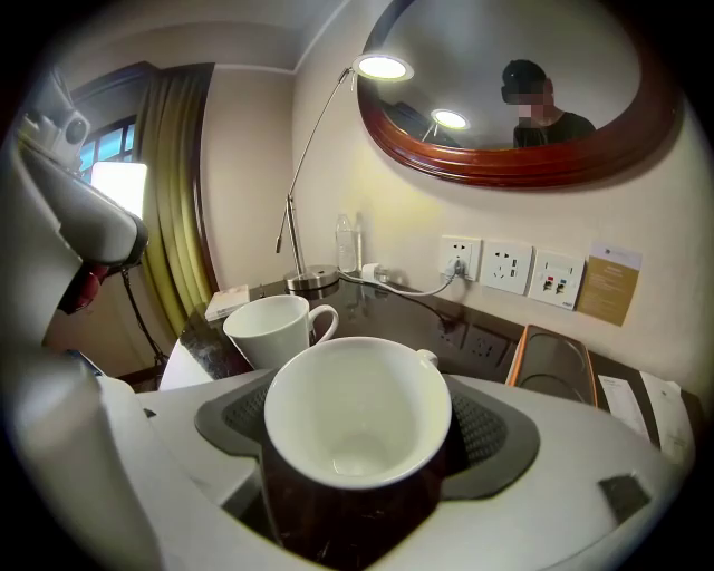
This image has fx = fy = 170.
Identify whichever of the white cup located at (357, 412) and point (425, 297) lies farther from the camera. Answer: point (425, 297)
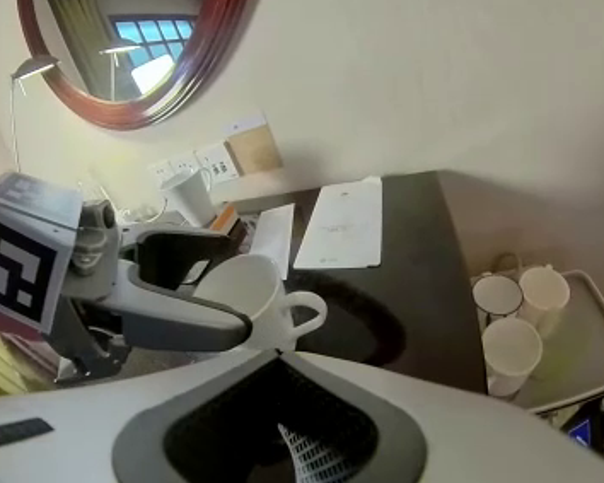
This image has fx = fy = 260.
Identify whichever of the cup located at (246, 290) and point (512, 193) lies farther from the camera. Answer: point (512, 193)
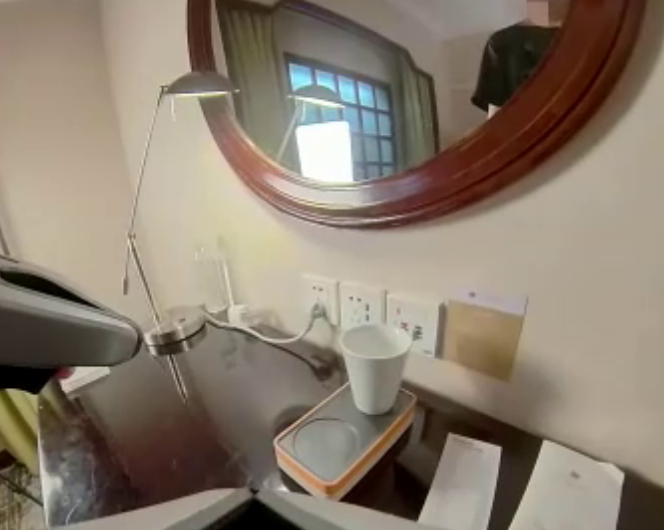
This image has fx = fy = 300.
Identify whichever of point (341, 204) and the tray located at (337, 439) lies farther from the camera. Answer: point (341, 204)
